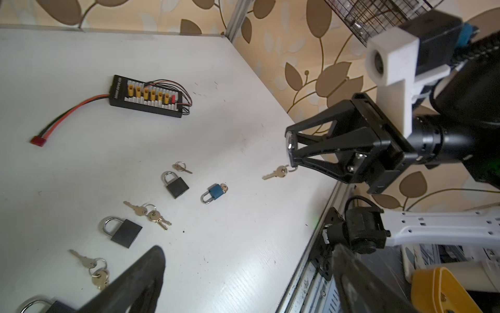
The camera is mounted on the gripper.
Is the key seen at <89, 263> sitting left or right of the blue padlock seen at <217, 189> in the photo?
=> left
Which way must the blue padlock seen at <217, 189> move to reach the connector board seen at <131, 95>, left or right?
=> left
The key is where the connector board seen at <131, 95> needs to go. Does it have to move closer to the camera or farther from the camera?
=> closer
Moving left or right — which one takes the gripper away from the black padlock seen at <127, 232>?
=> right
If the blue padlock seen at <217, 189> were pushed to the key, would it move closer to the viewer or farther from the viewer?
=> closer
